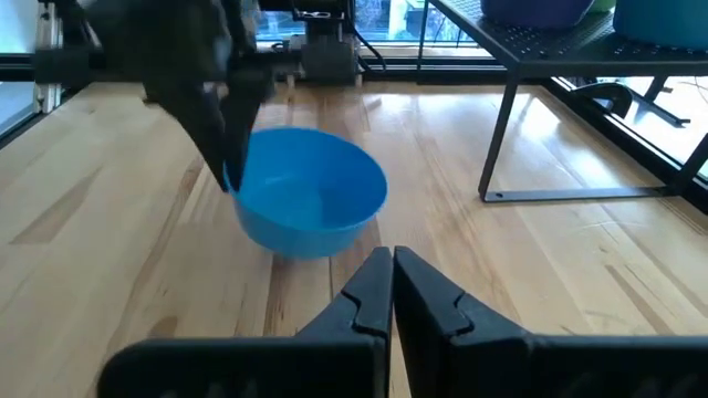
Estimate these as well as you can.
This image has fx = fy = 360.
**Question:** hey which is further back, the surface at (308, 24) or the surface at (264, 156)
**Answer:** surface at (308, 24)

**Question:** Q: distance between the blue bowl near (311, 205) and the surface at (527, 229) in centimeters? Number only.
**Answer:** 19.2

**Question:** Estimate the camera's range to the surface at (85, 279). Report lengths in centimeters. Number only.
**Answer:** 26.4

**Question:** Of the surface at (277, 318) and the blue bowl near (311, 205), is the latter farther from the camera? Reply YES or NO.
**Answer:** YES.

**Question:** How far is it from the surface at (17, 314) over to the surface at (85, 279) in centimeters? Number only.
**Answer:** 4.1

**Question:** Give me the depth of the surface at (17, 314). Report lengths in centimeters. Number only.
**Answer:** 24.0

